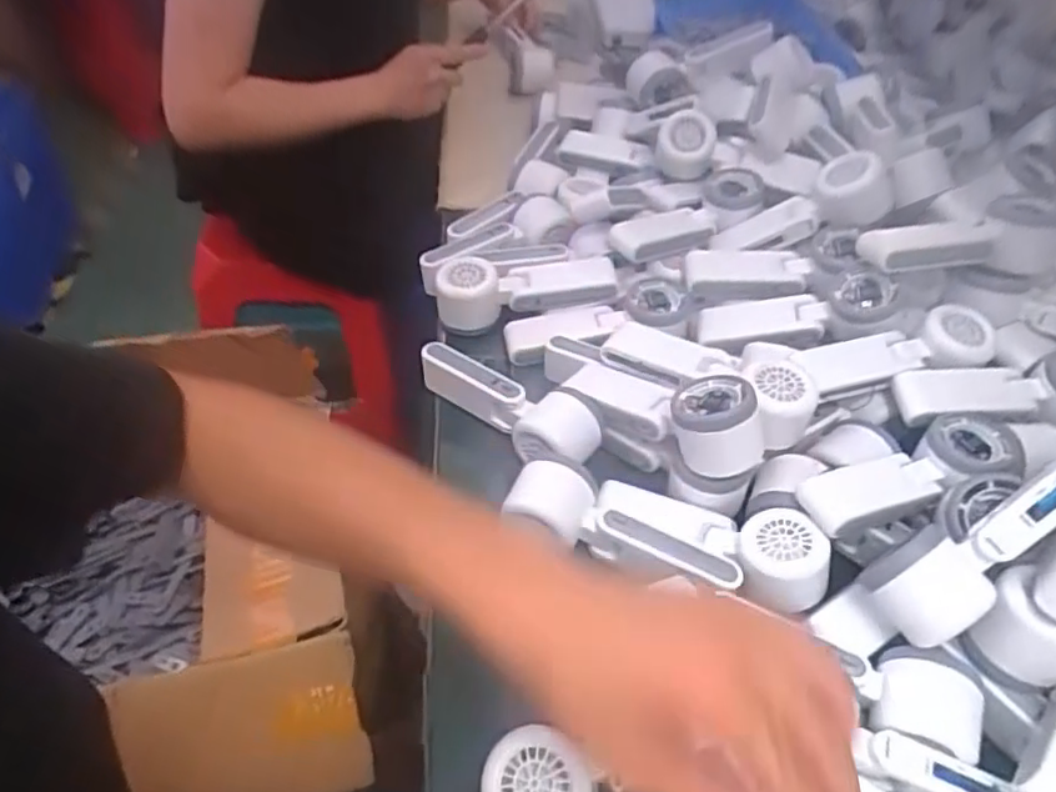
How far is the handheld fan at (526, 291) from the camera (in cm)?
68.6
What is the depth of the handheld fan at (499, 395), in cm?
59.6
